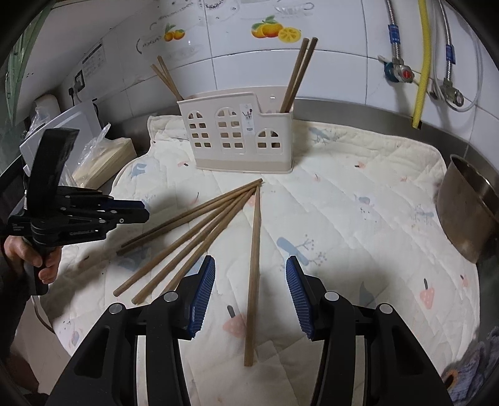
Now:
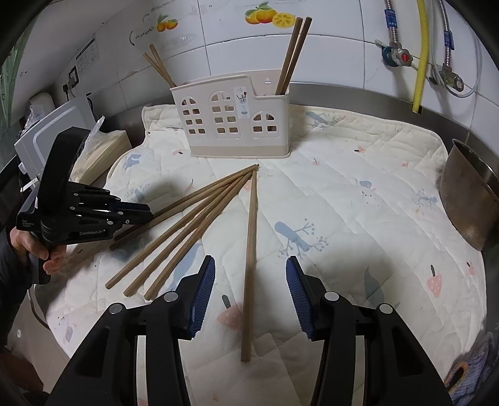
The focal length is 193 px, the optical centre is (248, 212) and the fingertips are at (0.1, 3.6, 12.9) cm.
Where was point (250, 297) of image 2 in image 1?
[253, 307]
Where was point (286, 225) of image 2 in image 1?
[287, 240]
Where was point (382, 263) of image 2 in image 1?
[377, 276]
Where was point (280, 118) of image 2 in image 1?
[283, 135]
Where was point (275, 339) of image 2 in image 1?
[275, 346]
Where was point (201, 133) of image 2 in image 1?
[207, 147]
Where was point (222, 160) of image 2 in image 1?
[227, 174]
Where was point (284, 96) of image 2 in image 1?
[289, 114]
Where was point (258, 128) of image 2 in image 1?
[262, 144]
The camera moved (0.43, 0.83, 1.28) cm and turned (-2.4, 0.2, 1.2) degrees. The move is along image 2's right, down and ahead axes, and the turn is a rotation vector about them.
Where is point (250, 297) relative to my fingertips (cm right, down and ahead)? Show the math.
Match in image 1: (253, 307)
Lens distortion: small
Without the rotation = (253, 307) rotated by (2.4, -0.2, -1.2) degrees = (254, 297)
Disparity in x = 254 - 250 = 4 px, too small to triangulate
Depth ≈ 15.4 cm
Right of the camera ≈ 0.1 cm
Down from the camera ≈ 7.3 cm
From the fingertips = (right, down, depth) - fingertips = (0.1, 7.3, 15.4) - (0.1, 3.6, 12.9) = (0.0, 3.7, 2.5) cm
Is that point where the fingertips would close? no
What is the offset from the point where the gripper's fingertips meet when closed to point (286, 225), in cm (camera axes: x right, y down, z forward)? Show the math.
Match in image 1: (287, 240)
Lens distortion: small
Without the rotation = (287, 240) rotated by (2.4, -0.2, -1.2) degrees = (287, 231)
Disparity in y = 231 - 225 = 6 px, too small to triangulate
Depth ≈ 20.8 cm
Right of the camera = (x - centre x) * depth / focal length = (286 - 248) * 20.8 / 193 = 4.1 cm
Down from the camera = (y - centre y) * depth / focal length = (225 - 212) * 20.8 / 193 = 1.4 cm
From the fingertips = (right, down, depth) - fingertips = (4.1, 1.4, 20.8) - (0.1, 3.6, 12.9) = (4.0, -2.2, 7.9) cm
Is that point where the fingertips would close? no
